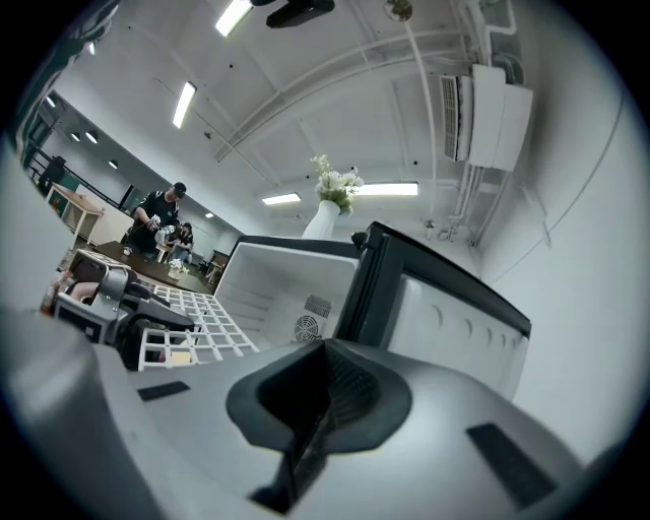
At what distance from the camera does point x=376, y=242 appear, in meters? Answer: ~0.135 m
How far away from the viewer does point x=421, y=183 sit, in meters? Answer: ~2.029 m
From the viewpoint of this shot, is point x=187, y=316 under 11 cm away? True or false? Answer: False
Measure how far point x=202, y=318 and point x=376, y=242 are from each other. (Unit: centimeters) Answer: ~29.0 cm
